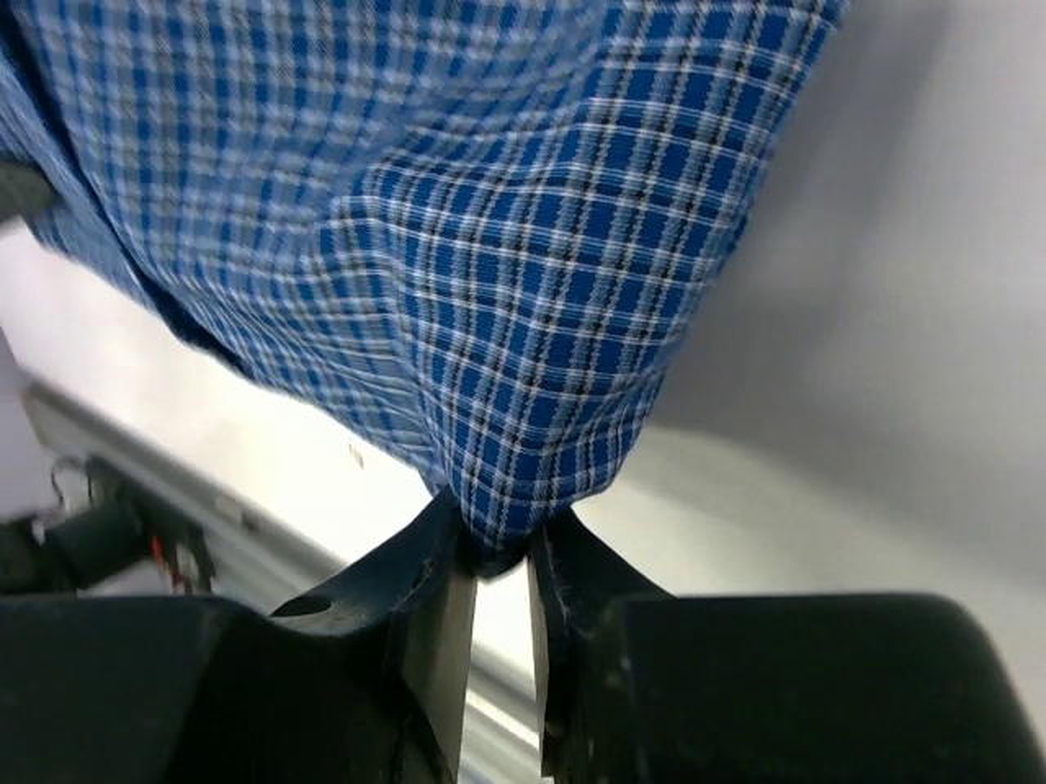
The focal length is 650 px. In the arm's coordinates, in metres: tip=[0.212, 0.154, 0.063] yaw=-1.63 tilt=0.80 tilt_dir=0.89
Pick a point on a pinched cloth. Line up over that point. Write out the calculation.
Pinched cloth: pixel (448, 221)
Where the gripper would land: (596, 421)
Gap right in the image ≈ 0.005 m, after correcting for the viewing angle (in raw pixels, the point is left of the landing spot)
Gap up in the image ≈ 0.061 m
Image right, in the arm's axes = (cos(yaw), sin(yaw)) = (cos(-1.63), sin(-1.63)) = (-0.059, -0.998)
Image up, in the arm's axes = (-sin(yaw), cos(yaw)) = (0.998, -0.059)
Move = gap right × image right + gap up × image up = 0.005 × (-0.059, -0.998) + 0.061 × (0.998, -0.059) = (0.061, -0.009) m
Goal = tip + move = (0.212, 0.154) + (0.061, -0.009) = (0.273, 0.145) m
Distance to move = √(0.061² + (-0.009)²) = 0.062 m
Already lined up (within 0.02 m)? 0.062 ≥ 0.02, so no
